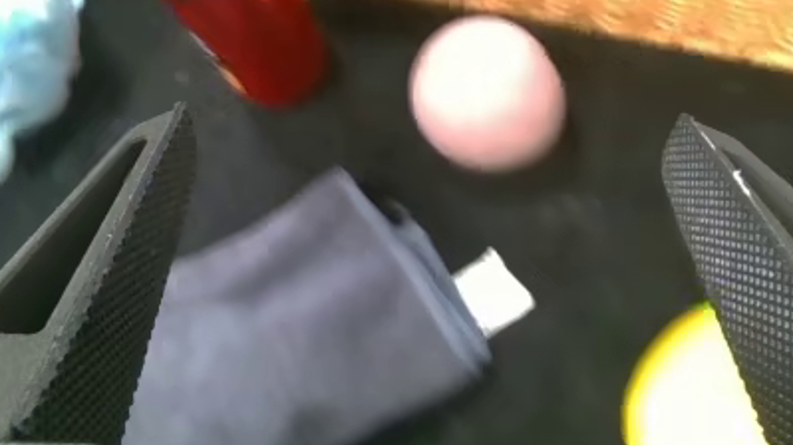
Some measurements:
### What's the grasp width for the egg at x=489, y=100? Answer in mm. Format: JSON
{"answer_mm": 66}

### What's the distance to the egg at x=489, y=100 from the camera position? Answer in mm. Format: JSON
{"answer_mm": 268}

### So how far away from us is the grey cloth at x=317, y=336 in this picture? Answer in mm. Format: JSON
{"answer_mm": 267}

